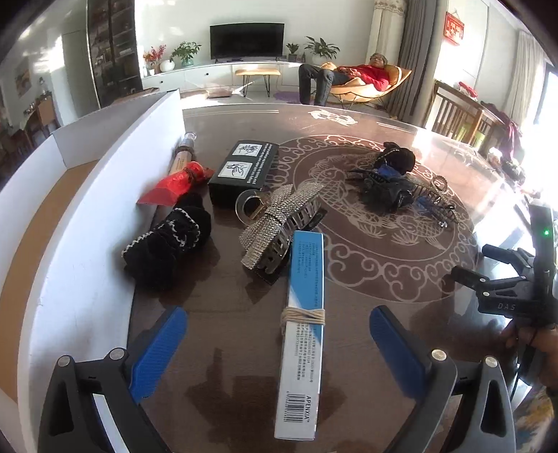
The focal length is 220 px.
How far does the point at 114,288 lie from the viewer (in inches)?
5.16

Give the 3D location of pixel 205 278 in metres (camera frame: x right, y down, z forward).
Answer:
(-0.064, 0.045, 0.182)

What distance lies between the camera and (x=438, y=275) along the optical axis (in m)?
0.20

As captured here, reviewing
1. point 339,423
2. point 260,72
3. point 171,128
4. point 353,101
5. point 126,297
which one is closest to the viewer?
point 339,423

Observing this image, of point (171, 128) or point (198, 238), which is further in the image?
point (171, 128)

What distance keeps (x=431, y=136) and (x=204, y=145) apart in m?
0.63

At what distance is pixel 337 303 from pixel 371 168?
23.6 cm

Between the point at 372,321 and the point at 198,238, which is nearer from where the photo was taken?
the point at 372,321

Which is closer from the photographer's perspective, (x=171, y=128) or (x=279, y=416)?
(x=279, y=416)

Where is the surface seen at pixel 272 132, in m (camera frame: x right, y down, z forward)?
(-0.011, -0.173, 0.379)

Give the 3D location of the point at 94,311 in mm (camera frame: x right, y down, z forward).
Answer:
(-123, 53, 100)

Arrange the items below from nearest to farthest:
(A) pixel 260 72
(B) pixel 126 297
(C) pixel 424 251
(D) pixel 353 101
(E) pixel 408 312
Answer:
(B) pixel 126 297
(E) pixel 408 312
(C) pixel 424 251
(D) pixel 353 101
(A) pixel 260 72

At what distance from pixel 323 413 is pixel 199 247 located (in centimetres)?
17.7

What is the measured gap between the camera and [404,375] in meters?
0.06

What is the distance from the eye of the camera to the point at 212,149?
329mm

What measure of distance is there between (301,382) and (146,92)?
2.96 m

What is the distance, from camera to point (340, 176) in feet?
0.97

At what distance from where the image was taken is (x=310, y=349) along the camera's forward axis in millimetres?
109

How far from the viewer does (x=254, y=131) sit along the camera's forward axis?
38.0 centimetres

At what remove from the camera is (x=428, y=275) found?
7.69 inches

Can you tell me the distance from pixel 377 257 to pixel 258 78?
2.67m

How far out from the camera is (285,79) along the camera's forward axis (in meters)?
2.22

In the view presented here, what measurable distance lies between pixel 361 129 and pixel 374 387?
480 mm
